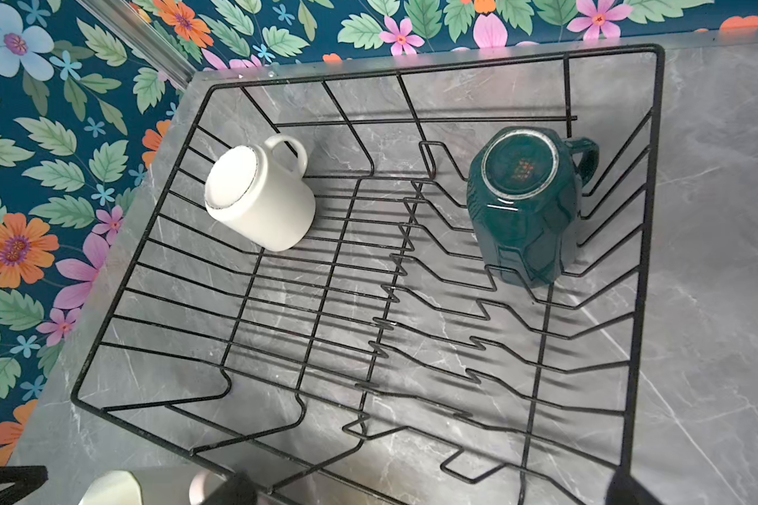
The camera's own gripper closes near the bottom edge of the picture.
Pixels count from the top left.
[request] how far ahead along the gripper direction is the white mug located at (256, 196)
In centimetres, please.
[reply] About 29.0 centimetres
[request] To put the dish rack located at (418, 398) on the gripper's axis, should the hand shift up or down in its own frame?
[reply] Down
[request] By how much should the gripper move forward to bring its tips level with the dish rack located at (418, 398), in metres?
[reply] About 0.194 metres
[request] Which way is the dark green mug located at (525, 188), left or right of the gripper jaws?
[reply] Right
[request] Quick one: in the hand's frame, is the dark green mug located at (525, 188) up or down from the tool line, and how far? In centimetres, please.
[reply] Up: 3.4 centimetres
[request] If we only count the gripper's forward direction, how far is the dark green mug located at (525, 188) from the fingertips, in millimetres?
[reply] About 161 millimetres
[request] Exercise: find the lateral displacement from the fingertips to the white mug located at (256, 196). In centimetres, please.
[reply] Left: 16.0 centimetres
